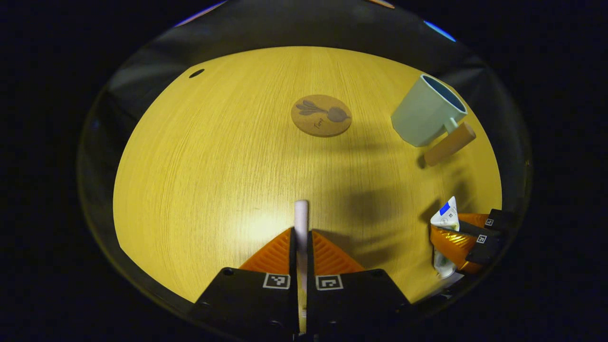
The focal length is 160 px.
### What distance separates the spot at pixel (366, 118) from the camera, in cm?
19.3cm.

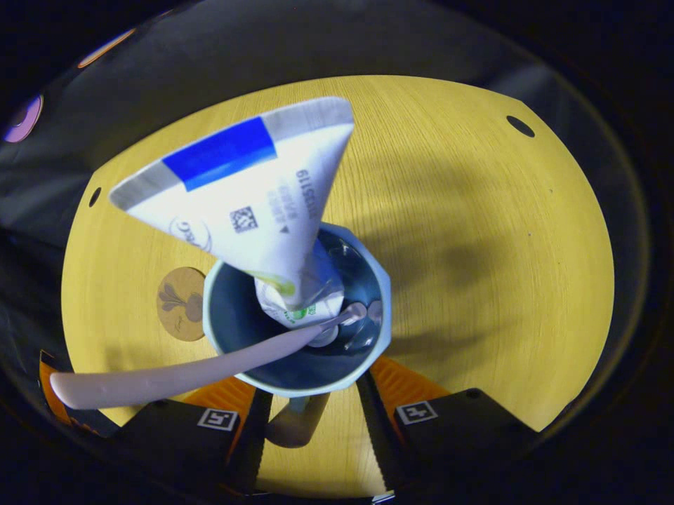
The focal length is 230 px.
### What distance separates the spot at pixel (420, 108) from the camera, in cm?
23.1cm.

